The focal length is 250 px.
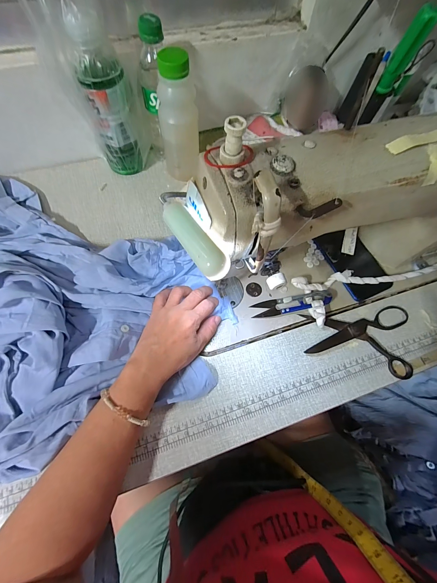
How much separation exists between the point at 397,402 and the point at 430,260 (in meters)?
0.27

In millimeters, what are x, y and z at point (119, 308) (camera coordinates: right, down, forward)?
(-135, 24, 347)

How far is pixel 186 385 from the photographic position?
12.82 inches

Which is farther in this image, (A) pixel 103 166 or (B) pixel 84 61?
(A) pixel 103 166

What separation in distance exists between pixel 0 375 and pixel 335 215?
423 millimetres

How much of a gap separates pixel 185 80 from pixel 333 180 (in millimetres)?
285

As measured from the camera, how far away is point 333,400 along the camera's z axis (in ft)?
1.11

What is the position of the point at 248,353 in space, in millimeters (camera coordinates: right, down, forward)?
(42, 87, 356)

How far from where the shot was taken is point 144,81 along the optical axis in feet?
1.26

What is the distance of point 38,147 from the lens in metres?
0.45

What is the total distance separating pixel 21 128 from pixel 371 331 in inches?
25.27

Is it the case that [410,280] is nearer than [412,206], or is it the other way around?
[412,206]

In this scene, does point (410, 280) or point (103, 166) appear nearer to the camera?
point (410, 280)

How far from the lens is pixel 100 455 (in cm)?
25.0

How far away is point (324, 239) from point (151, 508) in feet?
1.79

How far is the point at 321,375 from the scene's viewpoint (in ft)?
1.15

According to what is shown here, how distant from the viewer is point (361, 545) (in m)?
0.23

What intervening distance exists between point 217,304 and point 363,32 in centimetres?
56.9

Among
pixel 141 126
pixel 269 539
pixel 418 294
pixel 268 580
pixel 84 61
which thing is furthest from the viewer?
pixel 141 126

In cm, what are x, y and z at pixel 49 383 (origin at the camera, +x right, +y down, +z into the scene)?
(-20.5, 11.1, 30.7)

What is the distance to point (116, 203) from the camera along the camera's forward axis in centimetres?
45.1

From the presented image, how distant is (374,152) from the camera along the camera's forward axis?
213mm

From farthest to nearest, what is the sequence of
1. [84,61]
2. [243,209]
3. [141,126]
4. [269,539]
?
[141,126] → [84,61] → [269,539] → [243,209]
